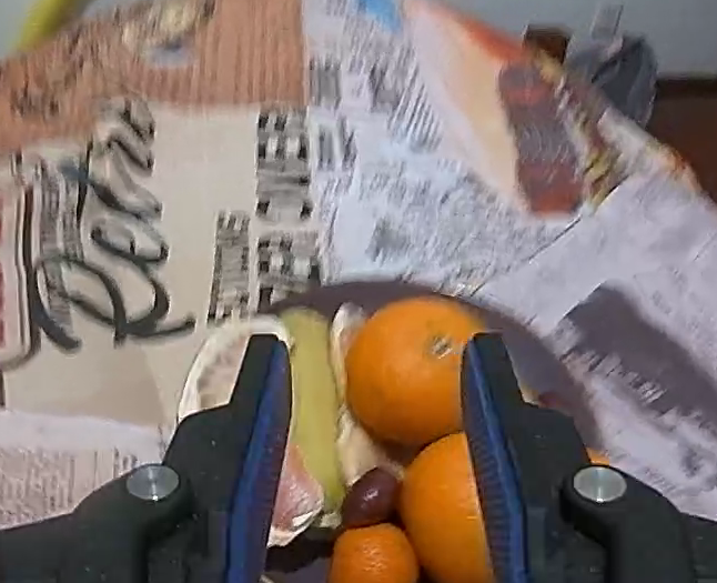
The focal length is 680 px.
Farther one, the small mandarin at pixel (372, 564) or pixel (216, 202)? Pixel (216, 202).
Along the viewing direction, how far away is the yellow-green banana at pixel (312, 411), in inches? 11.5 in.
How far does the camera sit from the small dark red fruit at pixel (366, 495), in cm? 25.2 cm.
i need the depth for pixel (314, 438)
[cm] 28.3 cm.
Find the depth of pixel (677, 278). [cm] 42.6 cm.
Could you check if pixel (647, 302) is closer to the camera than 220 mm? No.
